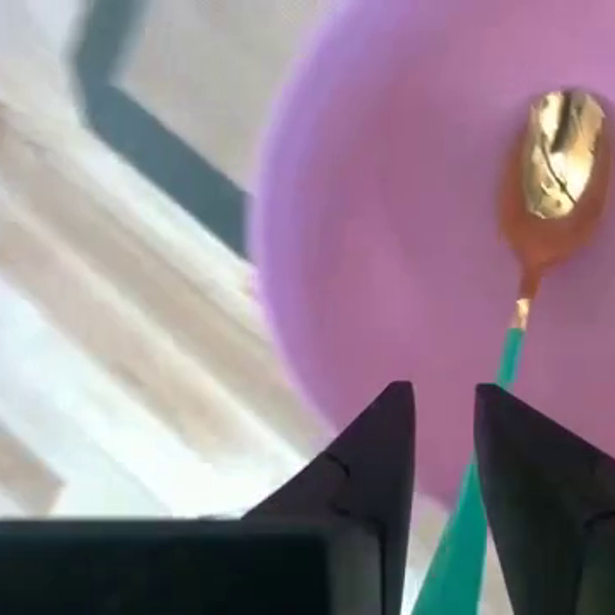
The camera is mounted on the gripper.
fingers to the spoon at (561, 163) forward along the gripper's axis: 9 centimeters.
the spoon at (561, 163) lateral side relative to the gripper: Right.
